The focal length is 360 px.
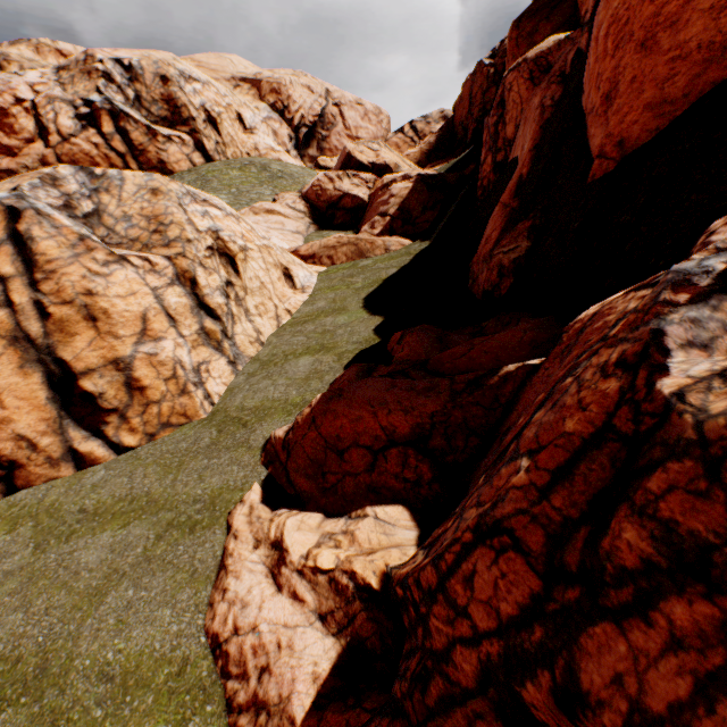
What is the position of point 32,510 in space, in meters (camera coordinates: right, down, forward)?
(-7.98, 3.55, 8.77)

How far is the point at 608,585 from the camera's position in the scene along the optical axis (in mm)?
2232

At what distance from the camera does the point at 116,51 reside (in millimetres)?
45219

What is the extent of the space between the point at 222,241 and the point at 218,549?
10946 mm

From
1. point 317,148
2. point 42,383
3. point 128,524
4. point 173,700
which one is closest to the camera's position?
point 173,700

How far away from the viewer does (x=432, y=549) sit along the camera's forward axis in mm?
4066

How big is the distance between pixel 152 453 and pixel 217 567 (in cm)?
462

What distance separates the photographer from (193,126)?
46812 millimetres

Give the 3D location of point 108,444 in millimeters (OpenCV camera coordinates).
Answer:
(-6983, 2224, 9953)

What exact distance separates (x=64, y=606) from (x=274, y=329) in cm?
1034

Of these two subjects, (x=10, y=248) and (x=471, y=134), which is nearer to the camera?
(x=10, y=248)

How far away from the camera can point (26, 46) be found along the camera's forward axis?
2072 inches

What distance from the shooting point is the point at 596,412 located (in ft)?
9.24

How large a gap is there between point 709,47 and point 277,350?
493 inches

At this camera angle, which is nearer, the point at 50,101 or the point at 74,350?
the point at 74,350

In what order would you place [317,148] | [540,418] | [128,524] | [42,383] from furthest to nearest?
1. [317,148]
2. [42,383]
3. [128,524]
4. [540,418]

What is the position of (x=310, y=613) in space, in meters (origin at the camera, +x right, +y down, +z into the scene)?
(-0.76, 3.61, 5.23)

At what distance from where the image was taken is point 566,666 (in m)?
2.29

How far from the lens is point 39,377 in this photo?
9578 millimetres

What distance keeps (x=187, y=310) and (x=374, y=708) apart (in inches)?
440

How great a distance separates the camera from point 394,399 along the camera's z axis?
23.9 ft

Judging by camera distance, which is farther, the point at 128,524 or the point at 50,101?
the point at 50,101

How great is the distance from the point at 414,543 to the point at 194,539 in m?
4.38
